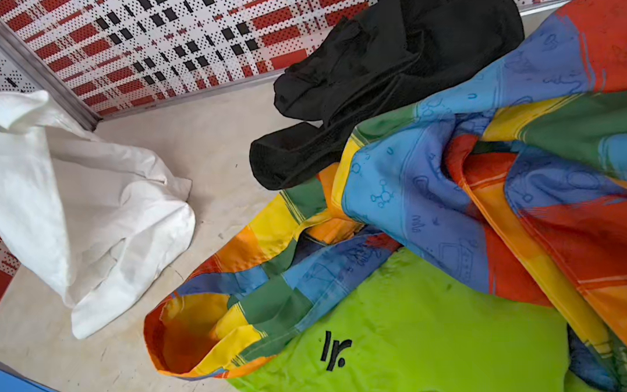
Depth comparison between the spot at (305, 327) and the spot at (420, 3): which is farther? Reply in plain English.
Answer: Farther: the spot at (420, 3)
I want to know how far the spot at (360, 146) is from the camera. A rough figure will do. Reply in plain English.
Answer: The camera is 0.34 m from the spot at (360, 146).
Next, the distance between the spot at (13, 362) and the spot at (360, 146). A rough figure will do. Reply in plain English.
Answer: roughly 0.59 m
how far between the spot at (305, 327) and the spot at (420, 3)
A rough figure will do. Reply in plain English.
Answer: That's roughly 0.35 m.
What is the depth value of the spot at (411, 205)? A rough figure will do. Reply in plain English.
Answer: About 0.31 m from the camera.
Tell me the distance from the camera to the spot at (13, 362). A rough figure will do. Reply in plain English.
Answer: Maybe 0.52 m.
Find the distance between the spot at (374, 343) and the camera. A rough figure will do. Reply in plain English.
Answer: Around 0.33 m.
